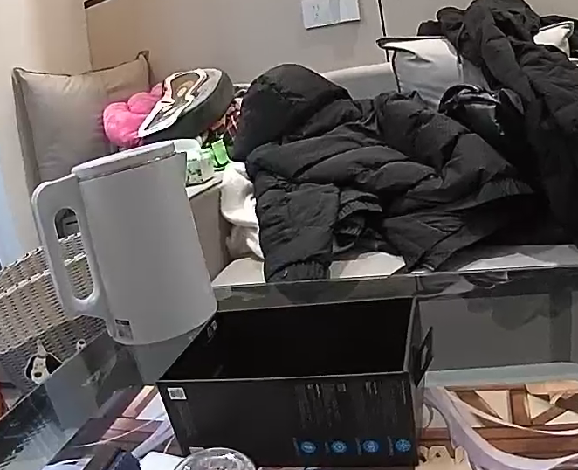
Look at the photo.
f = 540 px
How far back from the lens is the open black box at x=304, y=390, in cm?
roughly 32.1 centimeters
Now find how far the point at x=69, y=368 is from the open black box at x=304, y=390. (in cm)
roughly 38.7 centimeters
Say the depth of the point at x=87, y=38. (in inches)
roughly 69.1 inches
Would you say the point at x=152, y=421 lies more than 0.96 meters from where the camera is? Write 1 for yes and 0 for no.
0
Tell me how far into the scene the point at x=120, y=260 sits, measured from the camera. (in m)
roughly 0.596 meters
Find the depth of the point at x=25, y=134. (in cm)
roughly 145.1 centimeters
